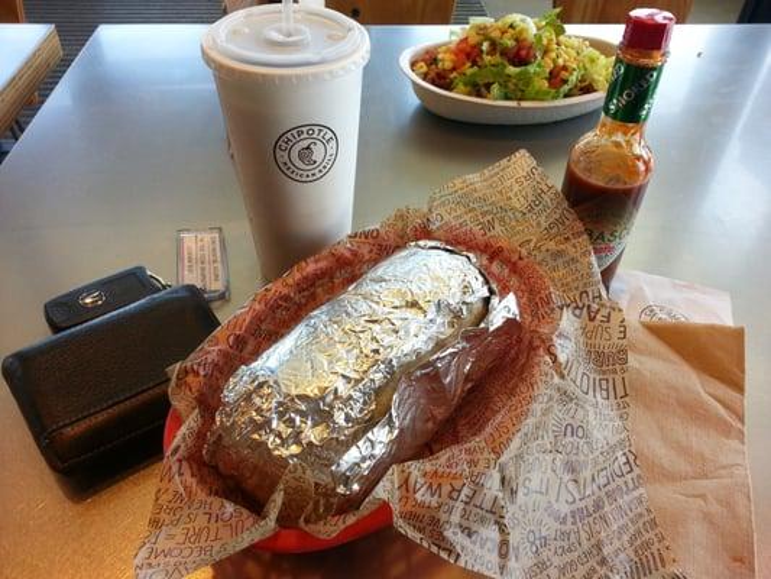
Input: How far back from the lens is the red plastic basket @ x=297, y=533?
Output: 44.8 cm
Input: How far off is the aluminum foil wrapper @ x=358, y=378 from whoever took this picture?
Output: 47.1 cm
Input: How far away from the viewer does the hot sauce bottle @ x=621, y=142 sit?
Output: 55.4 cm
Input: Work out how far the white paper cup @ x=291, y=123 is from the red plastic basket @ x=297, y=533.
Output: 22.0 cm
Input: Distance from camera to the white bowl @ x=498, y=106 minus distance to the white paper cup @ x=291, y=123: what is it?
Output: 22.8 cm
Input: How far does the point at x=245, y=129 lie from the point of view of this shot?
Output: 53.1 cm
